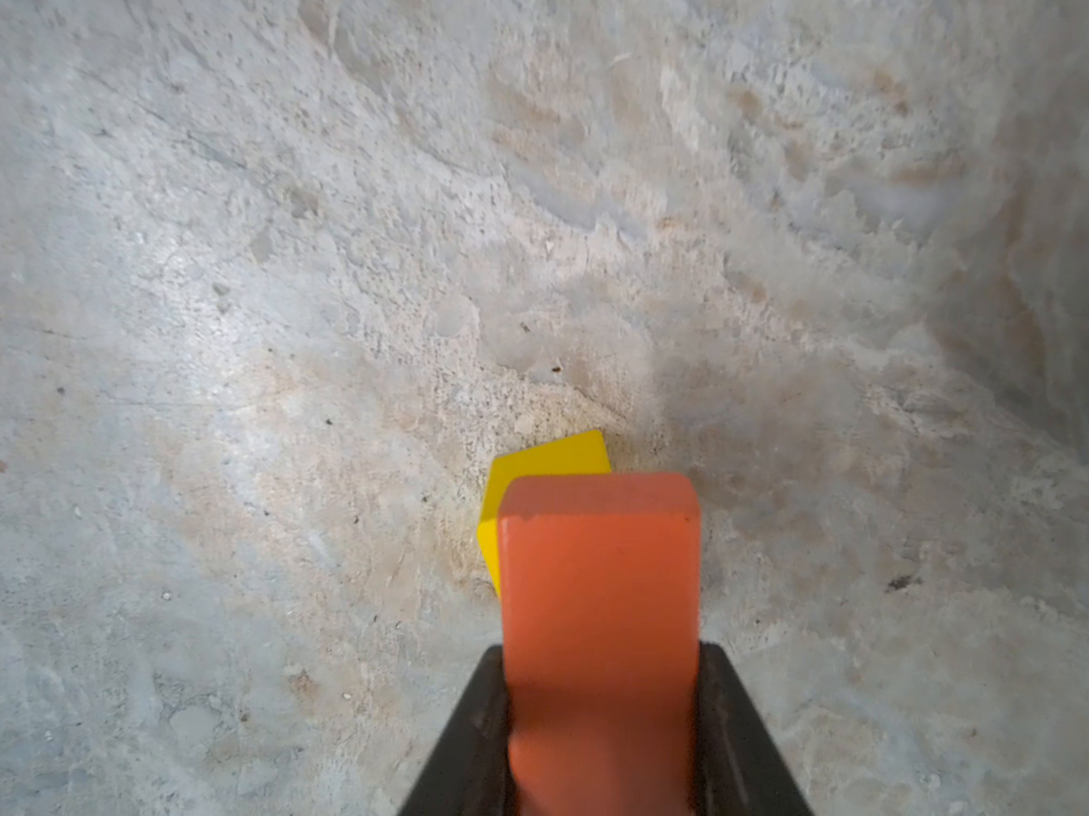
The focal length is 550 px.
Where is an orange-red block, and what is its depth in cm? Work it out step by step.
Location: (602, 537)
Endpoints: (503, 644), (697, 644)
Apparent span = 697 - 503 = 194 px
Real span: about 2.9 cm
Distance = focal length * real span / apparent span = 550 * 2.9 / 194 = 8.2 cm
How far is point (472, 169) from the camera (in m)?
0.123
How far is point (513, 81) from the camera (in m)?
0.119
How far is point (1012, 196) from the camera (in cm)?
13.6
